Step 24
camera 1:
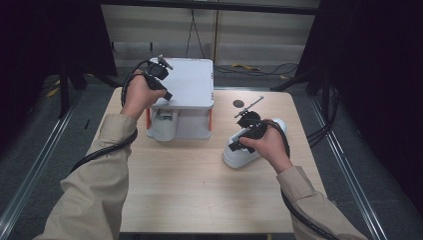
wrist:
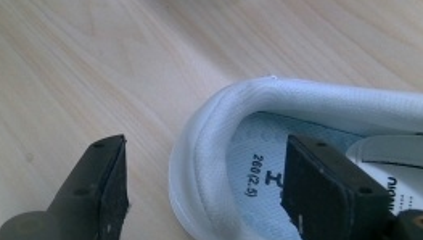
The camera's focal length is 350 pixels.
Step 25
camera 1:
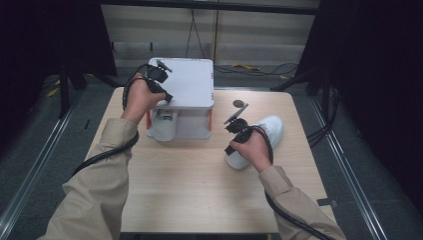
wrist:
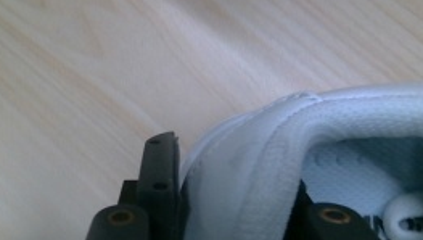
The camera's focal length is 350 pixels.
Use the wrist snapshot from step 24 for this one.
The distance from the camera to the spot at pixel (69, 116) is 22 cm.
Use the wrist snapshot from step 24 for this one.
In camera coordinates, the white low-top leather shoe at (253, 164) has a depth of 17 cm.
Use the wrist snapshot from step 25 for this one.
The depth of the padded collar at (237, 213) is 8 cm.
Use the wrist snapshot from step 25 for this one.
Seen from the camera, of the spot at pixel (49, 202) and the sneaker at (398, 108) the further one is the spot at pixel (49, 202).
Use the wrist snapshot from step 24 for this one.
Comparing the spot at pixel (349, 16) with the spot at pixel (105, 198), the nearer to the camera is the spot at pixel (105, 198).
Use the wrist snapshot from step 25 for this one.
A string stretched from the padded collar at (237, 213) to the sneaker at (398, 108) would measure 5 cm.
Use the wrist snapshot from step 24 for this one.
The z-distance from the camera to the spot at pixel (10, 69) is 23 cm.
